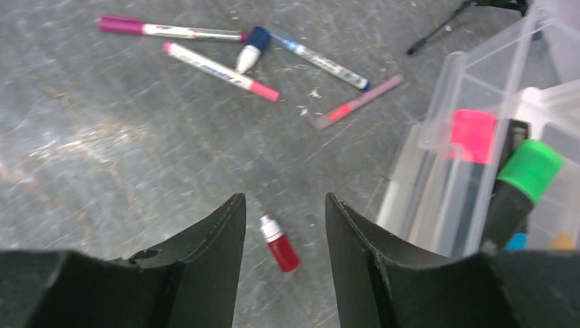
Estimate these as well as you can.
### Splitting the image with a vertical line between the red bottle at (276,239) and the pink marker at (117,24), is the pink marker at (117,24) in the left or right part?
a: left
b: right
a

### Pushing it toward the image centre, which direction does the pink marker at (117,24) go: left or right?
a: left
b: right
b

